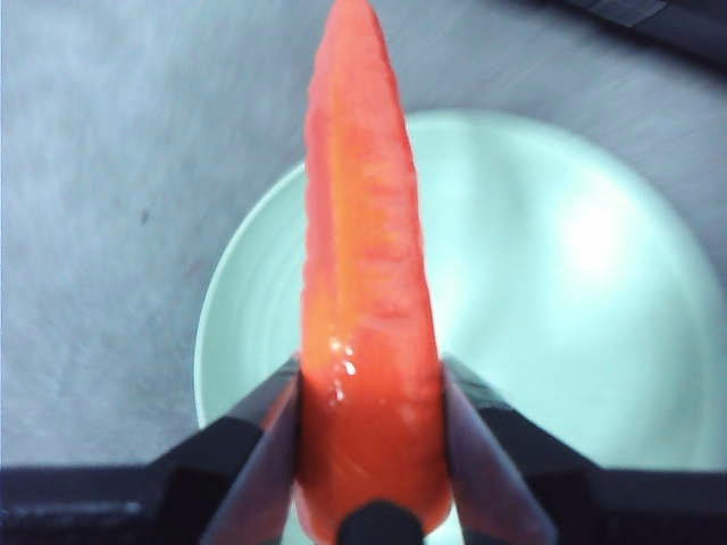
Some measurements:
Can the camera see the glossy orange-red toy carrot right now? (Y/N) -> Y.
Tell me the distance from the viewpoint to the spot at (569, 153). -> 24.0 cm.
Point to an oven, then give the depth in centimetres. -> There isn't an oven in this view.
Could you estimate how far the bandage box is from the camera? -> I'd need a view that shows the bandage box, and this one doesn't.
